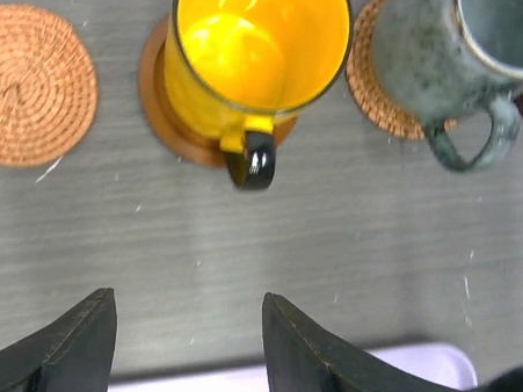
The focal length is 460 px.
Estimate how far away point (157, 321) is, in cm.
30.5
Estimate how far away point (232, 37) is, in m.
0.280
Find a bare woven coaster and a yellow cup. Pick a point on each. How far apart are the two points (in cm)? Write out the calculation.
Bare woven coaster: pixel (14, 75), depth ≈ 27.8 cm
Yellow cup: pixel (259, 37), depth ≈ 27.9 cm
Gap across the image ≈ 15.3 cm
Depth gap = 27.9 − 27.8 = 0.1 cm
Straight-line distance = √(gap across the image² + depth gap²) = √(15.3² + 0.1²) = 15.3 cm
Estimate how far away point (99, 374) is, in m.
0.125
